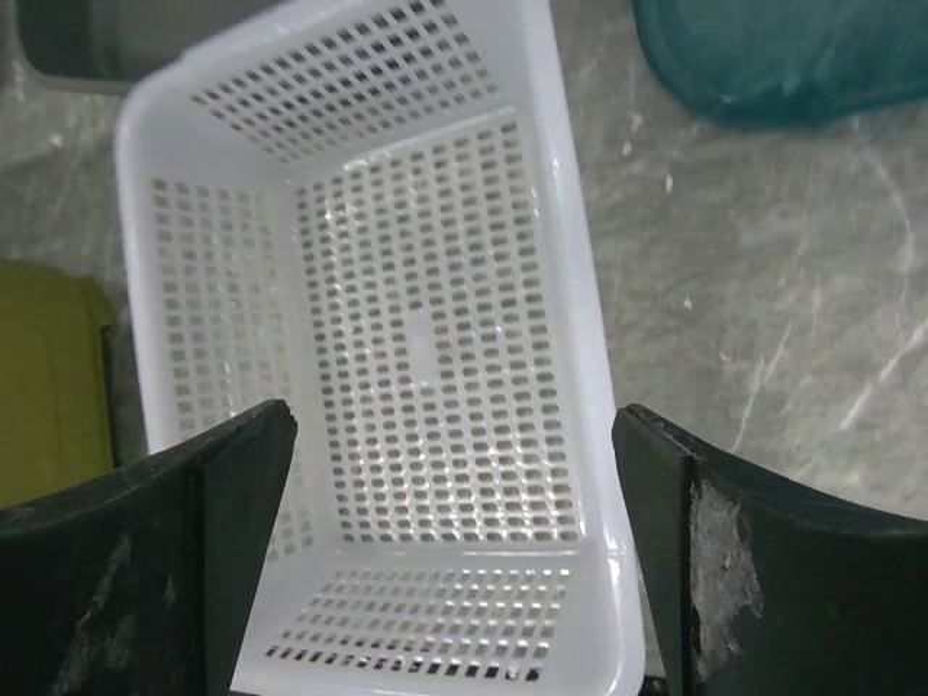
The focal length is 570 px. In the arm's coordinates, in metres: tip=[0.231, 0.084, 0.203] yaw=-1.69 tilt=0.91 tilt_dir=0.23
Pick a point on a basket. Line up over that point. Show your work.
Basket: pixel (355, 224)
Going straight down, the gripper lands at: (606, 361)
Offset right in the picture ~ -0.172 m
Offset up in the picture ~ 0.088 m
Picture right, in the arm's axes = (cos(yaw), sin(yaw)) = (cos(-1.69), sin(-1.69)) = (-0.119, -0.993)
Picture up, in the arm's axes = (-sin(yaw), cos(yaw)) = (0.993, -0.119)
Move = offset right * picture right + offset up * picture up = -0.172 * (-0.119, -0.993) + 0.088 * (0.993, -0.119) = (0.108, 0.160) m
Goal = tip + move = (0.231, 0.084) + (0.108, 0.160) = (0.339, 0.244) m
Length of the move = sqrt(0.108**2 + 0.160**2) = 0.193 m
Lined up before the move (within 0.02 m)? 0.193 >= 0.02, so no
